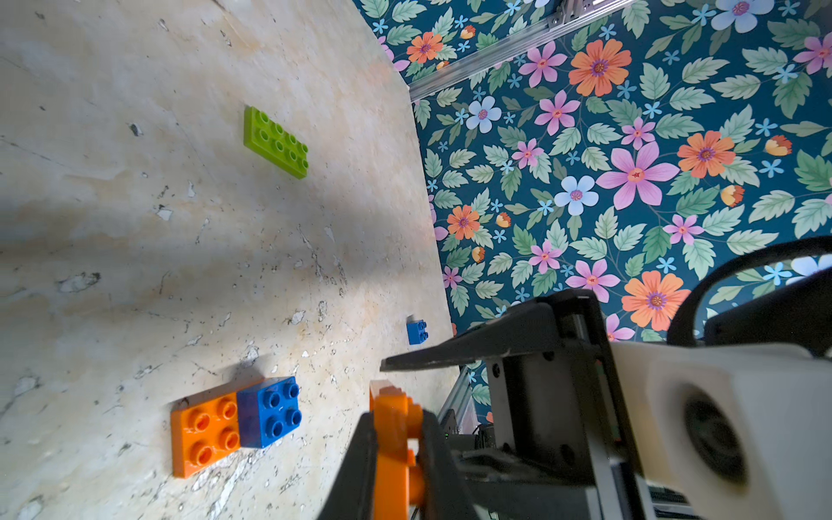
Input: Find the true width of the lime-green brick at pixel (x=275, y=142). Use a full sentence.
Output: To fit around the lime-green brick at pixel (x=275, y=142), the fingers should spread 3 cm.
